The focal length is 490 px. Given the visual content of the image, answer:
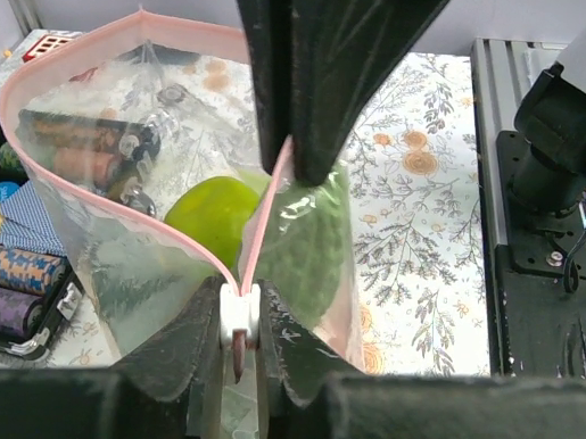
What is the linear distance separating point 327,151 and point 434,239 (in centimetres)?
38.8

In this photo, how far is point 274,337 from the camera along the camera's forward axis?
97mm

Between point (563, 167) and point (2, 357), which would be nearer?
point (2, 357)

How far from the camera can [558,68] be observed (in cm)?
43.1

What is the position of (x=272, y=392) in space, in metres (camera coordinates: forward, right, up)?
(0.071, -0.003, -0.025)

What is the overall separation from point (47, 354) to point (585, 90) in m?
0.513

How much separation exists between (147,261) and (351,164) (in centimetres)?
45.9

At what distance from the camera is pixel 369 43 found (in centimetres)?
15.2

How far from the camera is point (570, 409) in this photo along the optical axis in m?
0.034

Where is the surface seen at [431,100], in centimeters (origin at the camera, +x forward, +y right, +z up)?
(65.9, 17.9, 15.5)

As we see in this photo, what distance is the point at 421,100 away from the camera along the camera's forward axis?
659mm

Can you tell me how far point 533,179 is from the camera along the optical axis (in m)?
0.503

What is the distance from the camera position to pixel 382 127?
0.627m

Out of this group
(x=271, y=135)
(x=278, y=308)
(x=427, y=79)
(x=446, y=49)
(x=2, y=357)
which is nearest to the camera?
(x=278, y=308)

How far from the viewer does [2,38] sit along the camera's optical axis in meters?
0.772

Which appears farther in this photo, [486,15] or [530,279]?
[486,15]
